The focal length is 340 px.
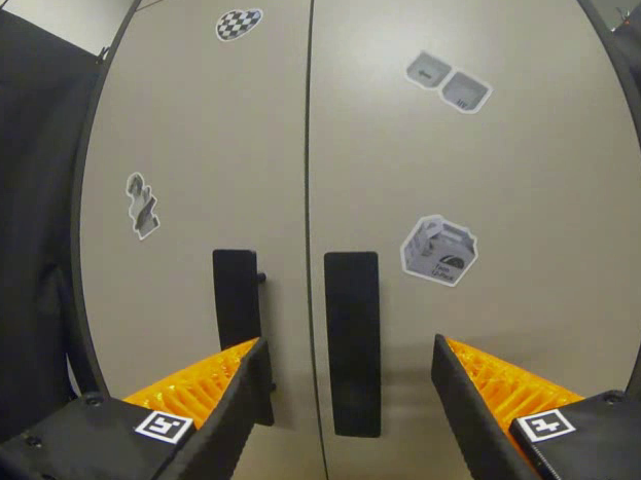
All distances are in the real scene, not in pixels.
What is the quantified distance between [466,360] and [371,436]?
4.13 inches

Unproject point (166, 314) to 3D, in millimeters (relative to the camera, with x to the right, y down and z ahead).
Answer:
(-127, 72, 247)

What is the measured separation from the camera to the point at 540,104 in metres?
0.173

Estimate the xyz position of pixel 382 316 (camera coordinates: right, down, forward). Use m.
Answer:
(0.038, 0.056, 0.203)

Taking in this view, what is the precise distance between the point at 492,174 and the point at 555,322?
0.121 m

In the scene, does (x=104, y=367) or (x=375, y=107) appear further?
(x=104, y=367)

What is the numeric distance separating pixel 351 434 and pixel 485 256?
0.513ft

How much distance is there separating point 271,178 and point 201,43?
18.2cm

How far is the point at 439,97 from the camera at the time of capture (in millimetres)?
193

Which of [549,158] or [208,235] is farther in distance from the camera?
[208,235]

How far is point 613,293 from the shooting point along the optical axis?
0.159m

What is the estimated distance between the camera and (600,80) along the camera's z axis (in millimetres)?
155

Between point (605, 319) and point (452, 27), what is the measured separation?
0.899ft

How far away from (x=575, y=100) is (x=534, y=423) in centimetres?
23.4

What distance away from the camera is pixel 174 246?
244 millimetres

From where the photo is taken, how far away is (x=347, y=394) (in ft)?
0.594

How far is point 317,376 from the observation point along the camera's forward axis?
0.215 m

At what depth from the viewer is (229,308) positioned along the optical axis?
7.41 inches

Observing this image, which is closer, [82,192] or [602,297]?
[602,297]

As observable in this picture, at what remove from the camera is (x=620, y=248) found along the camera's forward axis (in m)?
0.157

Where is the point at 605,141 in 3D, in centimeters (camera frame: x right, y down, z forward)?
(20.0, -7.3, 15.9)
